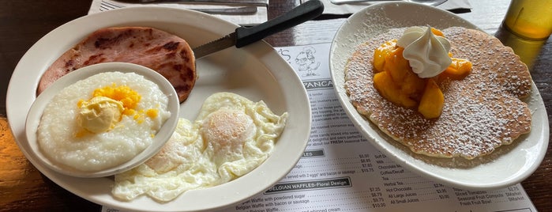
Tell me the width of the pancake @ [465, 100] in the real world. Report lengths in cm. Just the number.
=> 18.5
I need the width of the pat of butter @ [99, 114]. Report lengths in cm. Just the number.
=> 4.1
wondering how long the bowl of grits @ [103, 119] is
Report lengths in cm. Just the number.
=> 13.6
Compare the depth of the pancake @ [465, 100] and the bowl of grits @ [103, 119]; which is closer to the camera?
=> bowl of grits
Checking: how far is the pat of butter @ [99, 114] from my camera right now? Report lengths in cm. Just the number.
=> 44.1
